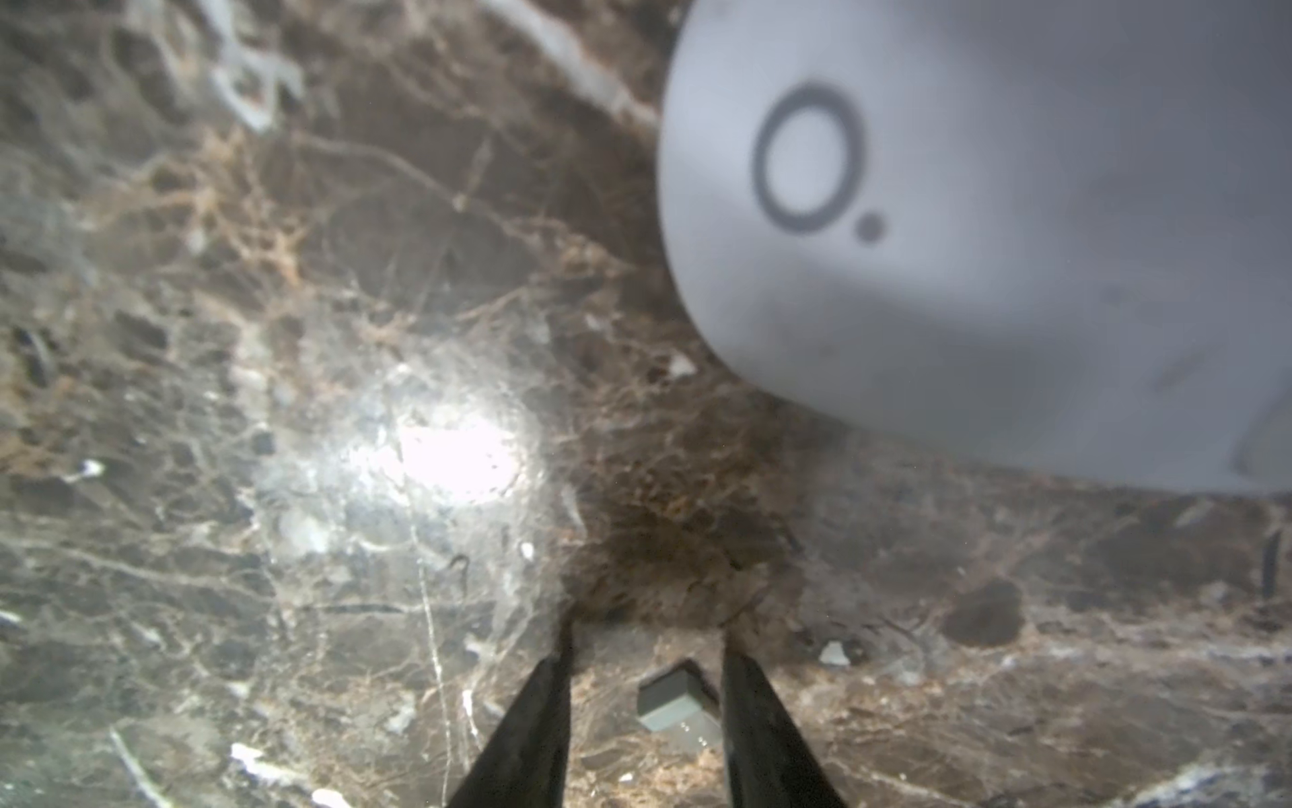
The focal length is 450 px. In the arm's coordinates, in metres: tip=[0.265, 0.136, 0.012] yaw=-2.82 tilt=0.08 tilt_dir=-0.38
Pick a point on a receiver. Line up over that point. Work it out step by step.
Receiver: pixel (676, 708)
Where the gripper would land: (642, 666)
Error right in the picture ~ 0.008 m
Error up in the picture ~ -0.009 m
Picture right, in the arm's axes = (cos(yaw), sin(yaw)) = (cos(-2.82), sin(-2.82)) = (-0.949, -0.316)
Picture up, in the arm's axes = (-sin(yaw), cos(yaw)) = (0.316, -0.949)
Move = error right * picture right + error up * picture up = 0.008 * (-0.949, -0.316) + (-0.009) * (0.316, -0.949) = (-0.010, 0.006) m
Goal = tip + move = (0.265, 0.136) + (-0.010, 0.006) = (0.255, 0.142) m
Length of the move = sqrt((-0.010)**2 + 0.006**2) = 0.012 m
Lined up before the move (within 0.02 m)? 0.012 < 0.02, so yes
